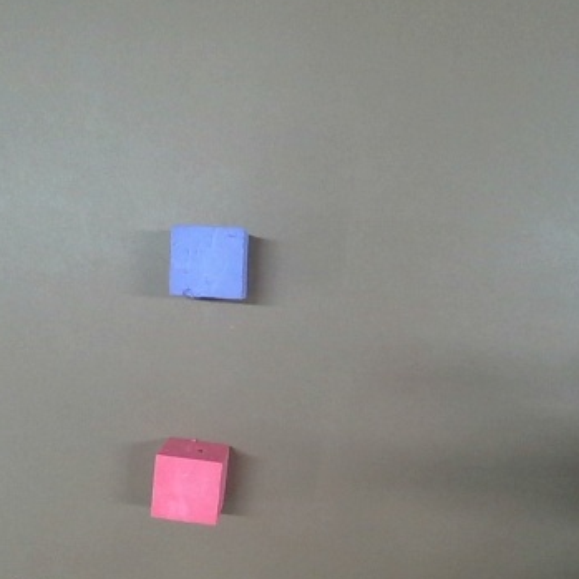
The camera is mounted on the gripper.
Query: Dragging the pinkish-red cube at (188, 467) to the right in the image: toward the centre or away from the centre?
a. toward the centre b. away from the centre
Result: a. toward the centre
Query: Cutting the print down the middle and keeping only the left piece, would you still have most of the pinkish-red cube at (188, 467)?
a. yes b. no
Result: a. yes
